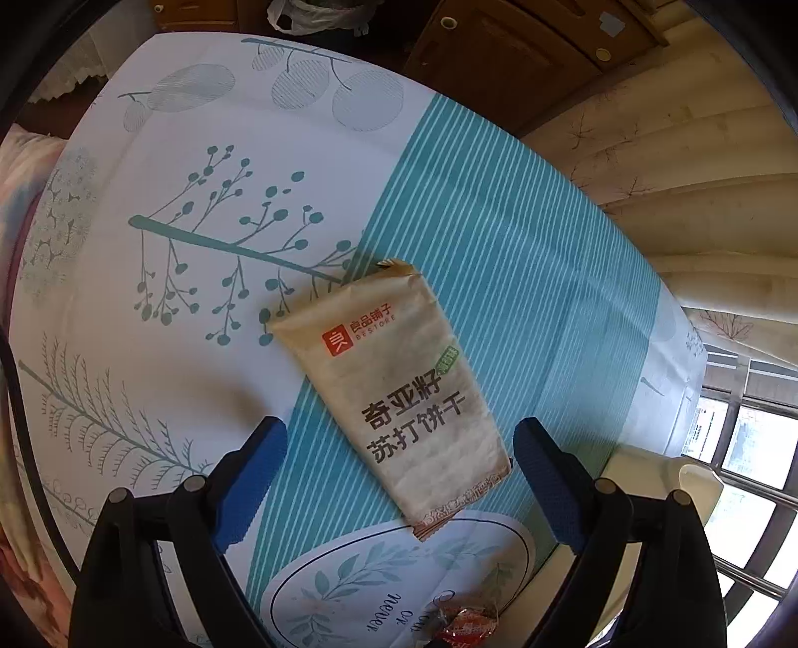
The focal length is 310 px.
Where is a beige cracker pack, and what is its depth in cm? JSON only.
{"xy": [378, 349], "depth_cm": 11.6}
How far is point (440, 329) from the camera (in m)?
0.12
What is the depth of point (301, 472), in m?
0.12
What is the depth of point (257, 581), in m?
0.12
